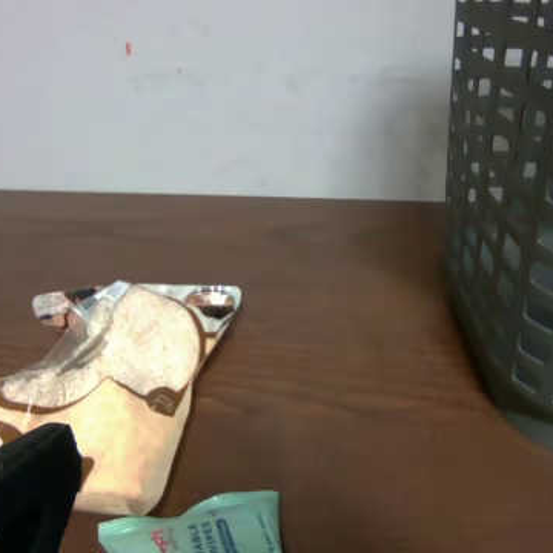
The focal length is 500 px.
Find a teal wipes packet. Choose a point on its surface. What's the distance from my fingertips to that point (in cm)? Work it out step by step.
Where the fingertips would meet: pixel (309, 454), depth ≈ 9.5 cm
Teal wipes packet: pixel (195, 530), depth ≈ 22.2 cm
Ahead = object depth - fingertip depth = 22.2 - 9.5 = 12.7 cm
Right of the fingertips ≈ -5.2 cm
Down from the fingertips ≈ 8.0 cm
Total distance = √(ahead² + right² + down²) = √(12.7² + (-5.2)² + 8.0²) = 15.9 cm
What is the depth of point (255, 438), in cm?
30.6
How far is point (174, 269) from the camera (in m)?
0.470
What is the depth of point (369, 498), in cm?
27.3
